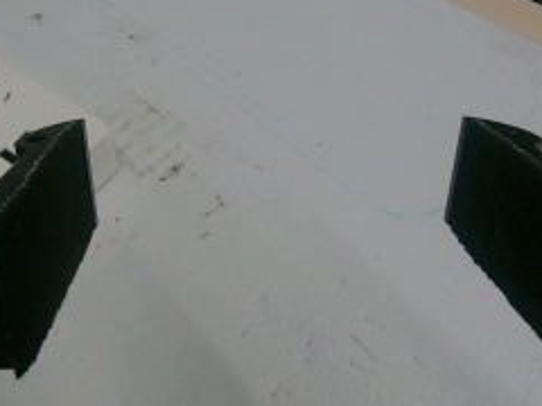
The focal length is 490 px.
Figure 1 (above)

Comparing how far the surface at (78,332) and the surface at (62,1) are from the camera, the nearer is the surface at (78,332).
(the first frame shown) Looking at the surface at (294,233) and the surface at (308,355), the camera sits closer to the surface at (308,355).
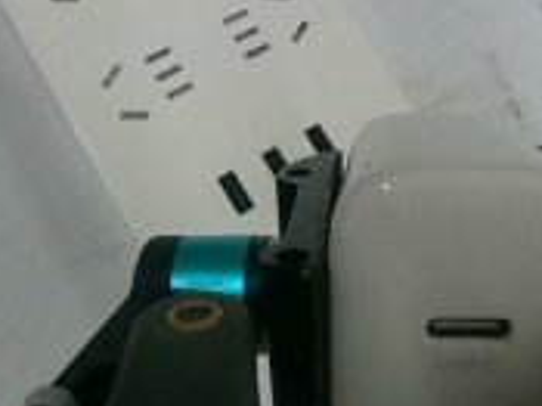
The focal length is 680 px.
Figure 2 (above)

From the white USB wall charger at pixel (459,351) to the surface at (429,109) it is 16 centimeters.
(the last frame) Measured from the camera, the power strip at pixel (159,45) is 21 centimeters away.
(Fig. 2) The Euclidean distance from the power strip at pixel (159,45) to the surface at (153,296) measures 13 centimeters.
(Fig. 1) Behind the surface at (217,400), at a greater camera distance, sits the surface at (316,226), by 5 centimeters.
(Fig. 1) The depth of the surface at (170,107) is 29 centimeters.
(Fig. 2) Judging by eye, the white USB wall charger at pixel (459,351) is 8 centimeters from the camera.
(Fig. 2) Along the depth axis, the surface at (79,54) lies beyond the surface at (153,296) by 11 centimeters.
